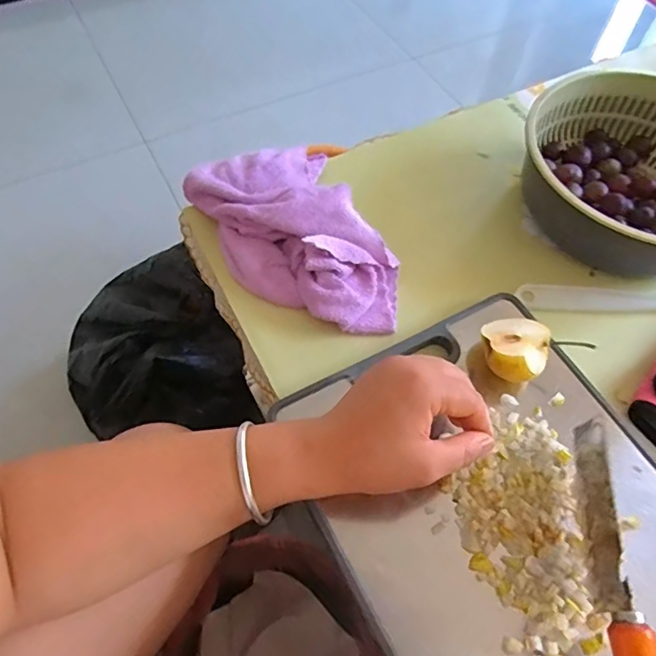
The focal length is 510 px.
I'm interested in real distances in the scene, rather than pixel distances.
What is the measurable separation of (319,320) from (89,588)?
25.1 cm

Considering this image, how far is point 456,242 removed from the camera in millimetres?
509

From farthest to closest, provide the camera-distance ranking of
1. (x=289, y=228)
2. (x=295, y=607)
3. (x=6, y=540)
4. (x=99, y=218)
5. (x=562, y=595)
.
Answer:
1. (x=99, y=218)
2. (x=295, y=607)
3. (x=289, y=228)
4. (x=562, y=595)
5. (x=6, y=540)

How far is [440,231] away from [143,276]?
0.54 metres

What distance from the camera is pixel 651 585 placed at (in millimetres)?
440

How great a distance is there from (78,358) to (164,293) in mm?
192

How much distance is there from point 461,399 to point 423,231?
0.773ft

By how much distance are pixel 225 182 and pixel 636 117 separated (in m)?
0.44

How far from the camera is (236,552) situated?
558 mm

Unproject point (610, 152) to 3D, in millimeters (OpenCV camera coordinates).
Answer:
(298, -185, 541)

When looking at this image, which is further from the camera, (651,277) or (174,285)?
(174,285)

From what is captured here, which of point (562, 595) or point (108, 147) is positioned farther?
point (108, 147)

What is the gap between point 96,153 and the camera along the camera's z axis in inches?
47.52

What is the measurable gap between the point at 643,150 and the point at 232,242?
452 mm

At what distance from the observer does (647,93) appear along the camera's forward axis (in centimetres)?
52.9

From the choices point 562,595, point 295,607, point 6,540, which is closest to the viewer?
point 6,540

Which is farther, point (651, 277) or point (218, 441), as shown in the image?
point (651, 277)

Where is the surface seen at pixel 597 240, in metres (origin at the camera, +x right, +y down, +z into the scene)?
(0.246, -0.080, 0.469)

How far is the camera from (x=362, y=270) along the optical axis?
1.488 feet

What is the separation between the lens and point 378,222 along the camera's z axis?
1.644 ft

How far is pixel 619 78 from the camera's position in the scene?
52.8 cm

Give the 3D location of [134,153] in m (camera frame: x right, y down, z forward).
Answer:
(-0.480, -0.432, 1.272)

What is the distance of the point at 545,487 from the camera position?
1.204ft
